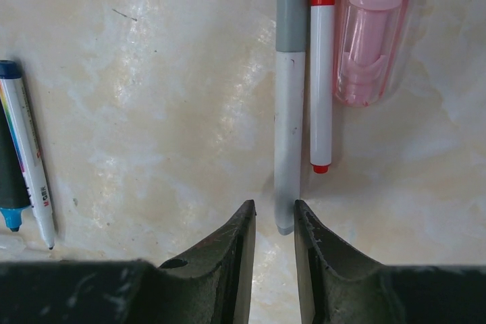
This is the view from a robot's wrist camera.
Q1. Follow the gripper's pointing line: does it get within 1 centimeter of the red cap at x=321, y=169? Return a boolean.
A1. False

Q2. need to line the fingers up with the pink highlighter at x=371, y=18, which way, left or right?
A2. My answer: right.

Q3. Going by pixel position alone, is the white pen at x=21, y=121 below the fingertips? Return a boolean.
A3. False.

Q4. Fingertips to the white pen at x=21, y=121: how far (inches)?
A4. Close to 5.9 inches.

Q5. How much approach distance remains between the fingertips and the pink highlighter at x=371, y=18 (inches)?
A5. That'd be 1.0 inches.

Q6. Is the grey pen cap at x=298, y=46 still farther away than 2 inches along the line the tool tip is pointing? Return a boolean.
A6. False

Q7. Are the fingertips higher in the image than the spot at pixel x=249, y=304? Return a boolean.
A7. True.

